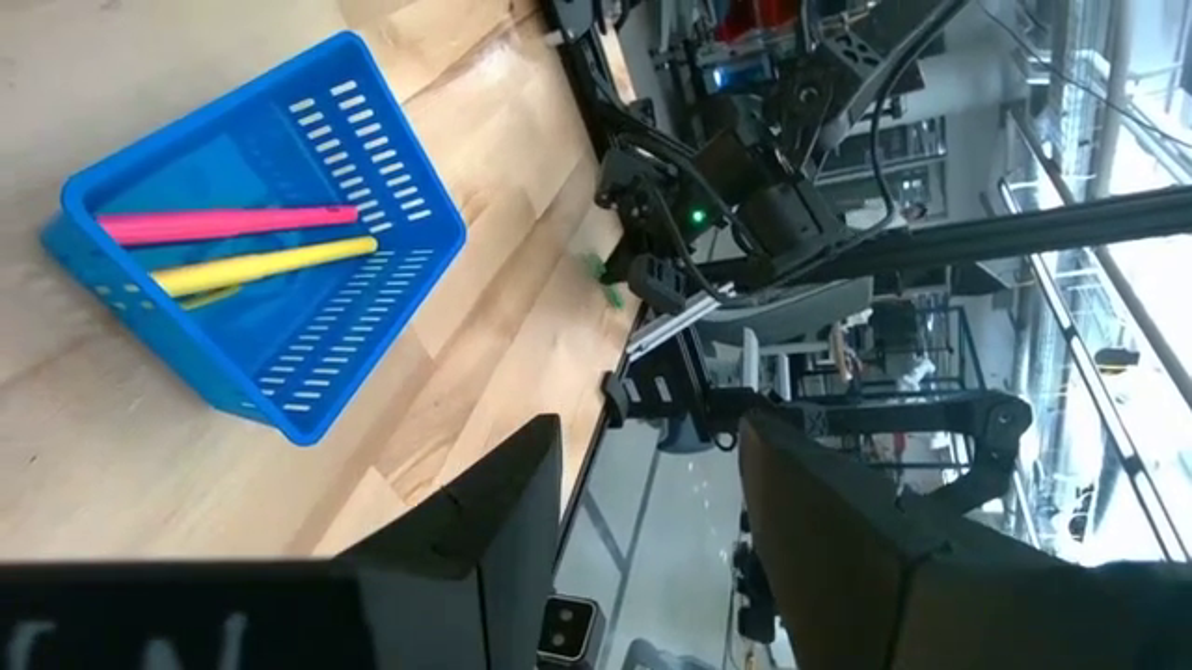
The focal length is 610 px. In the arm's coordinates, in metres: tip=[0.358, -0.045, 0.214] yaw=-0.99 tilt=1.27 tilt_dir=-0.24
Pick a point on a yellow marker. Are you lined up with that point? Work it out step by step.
Yellow marker: at (189, 280)
Where the gripper would land if it went straight down: (3, 497)
Offset right in the image: about 0.026 m
Offset up in the image: about 0.085 m
Image right, in the arm's axes = (cos(yaw), sin(yaw)) = (cos(-0.99), sin(-0.99)) = (0.549, -0.836)
Image up, in the arm's axes = (-sin(yaw), cos(yaw)) = (0.836, 0.549)
Move = offset right * image right + offset up * image up = 0.026 * (0.549, -0.836) + 0.085 * (0.836, 0.549) = (0.085, 0.025) m
Target = tip + move = (0.358, -0.045) + (0.085, 0.025) = (0.443, -0.020) m
Length of the move = sqrt(0.085^2 + 0.025^2) = 0.089 m
Lined up (within 0.02 m)? 0.089 >= 0.02, so no
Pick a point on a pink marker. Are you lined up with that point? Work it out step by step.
Pink marker: at (205, 224)
Where the gripper would land if it went straight down: (3, 497)
Offset right in the image: about 0.024 m
Offset up in the image: about 0.109 m
Image right, in the arm's axes = (cos(yaw), sin(yaw)) = (cos(-0.99), sin(-0.99)) = (0.549, -0.836)
Image up, in the arm's axes = (-sin(yaw), cos(yaw)) = (0.836, 0.549)
Move = offset right * image right + offset up * image up = 0.024 * (0.549, -0.836) + 0.109 * (0.836, 0.549) = (0.104, 0.040) m
Target = tip + move = (0.358, -0.045) + (0.104, 0.040) = (0.462, -0.005) m
Length of the move = sqrt(0.104^2 + 0.040^2) = 0.111 m
Lined up (within 0.02 m)? 0.111 >= 0.02, so no
